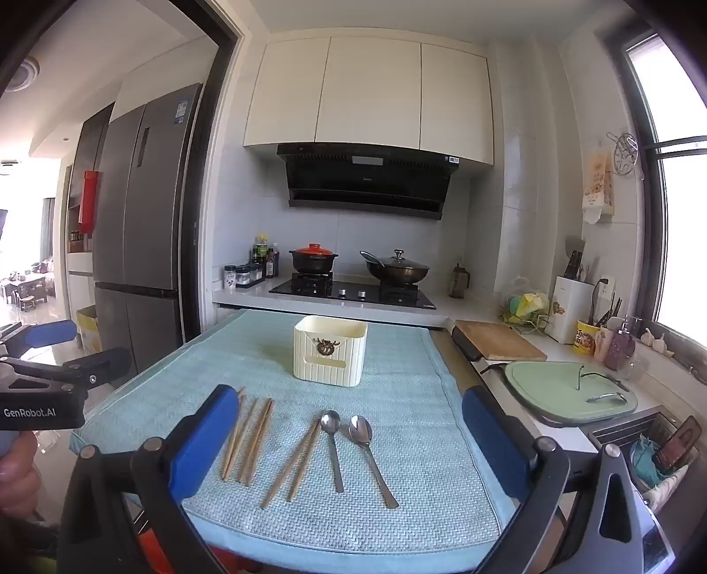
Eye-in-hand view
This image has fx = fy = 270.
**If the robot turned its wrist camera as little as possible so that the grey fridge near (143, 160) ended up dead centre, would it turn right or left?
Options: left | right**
left

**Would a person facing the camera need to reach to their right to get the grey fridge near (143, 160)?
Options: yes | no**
yes

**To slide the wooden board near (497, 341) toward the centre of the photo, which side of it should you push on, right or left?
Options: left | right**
right

